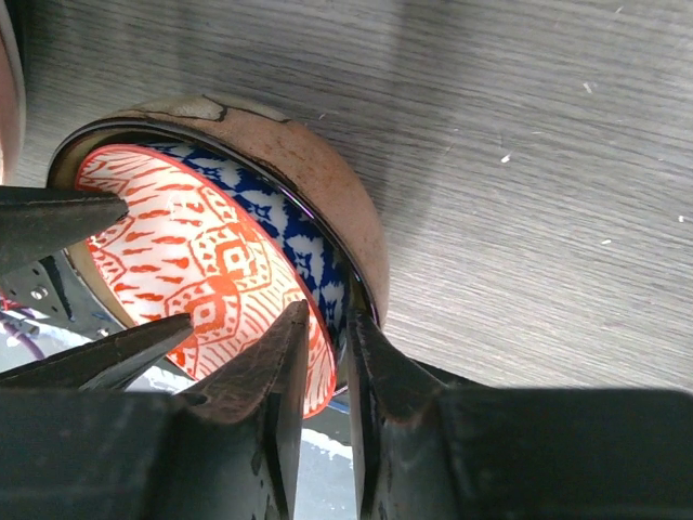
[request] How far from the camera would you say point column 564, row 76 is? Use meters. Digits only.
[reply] 0.144
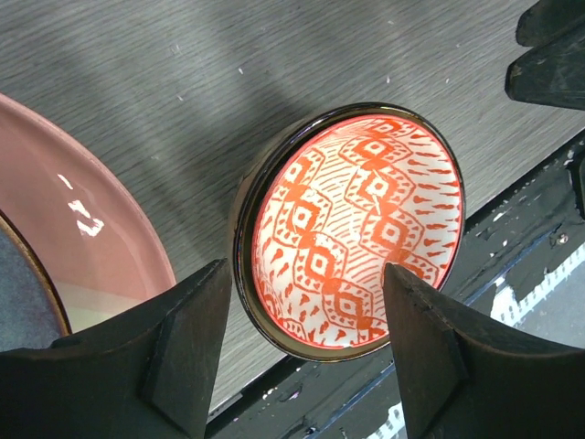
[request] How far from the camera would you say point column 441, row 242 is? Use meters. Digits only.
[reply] 0.215
